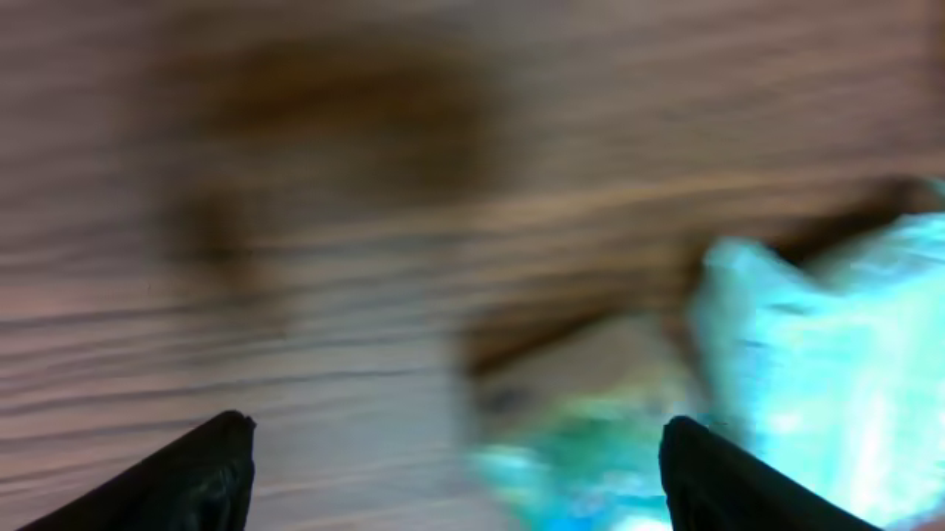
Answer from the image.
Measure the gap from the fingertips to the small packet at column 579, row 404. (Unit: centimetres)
about 3.7 cm
